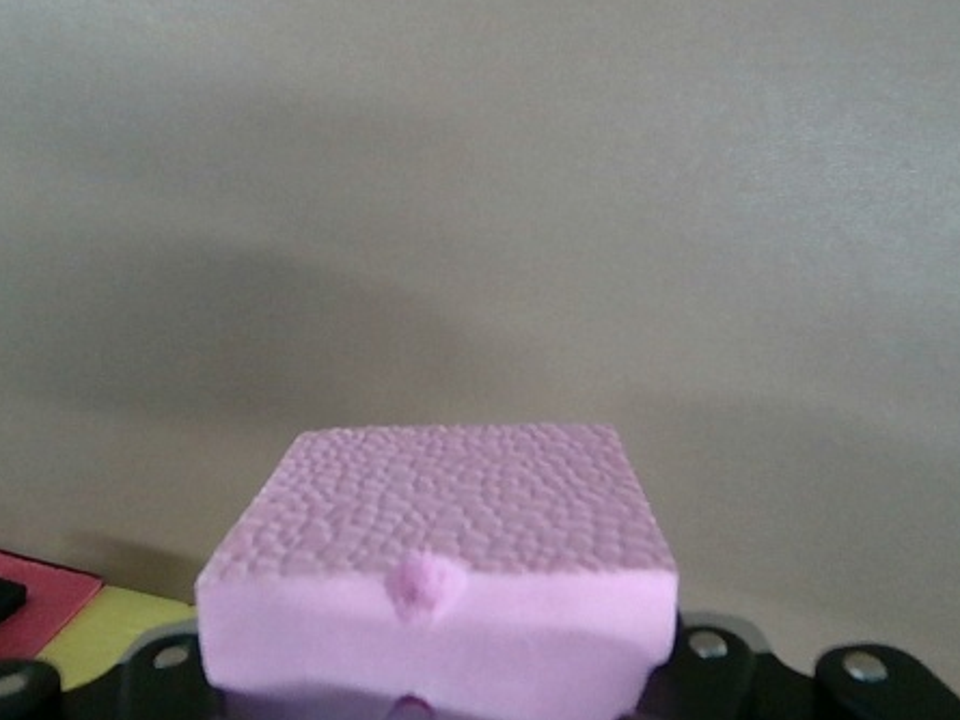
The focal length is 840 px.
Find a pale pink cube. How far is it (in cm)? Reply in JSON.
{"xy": [447, 568], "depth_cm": 10.6}
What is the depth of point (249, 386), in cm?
33.0
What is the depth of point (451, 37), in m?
0.309
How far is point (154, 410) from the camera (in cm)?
33.3
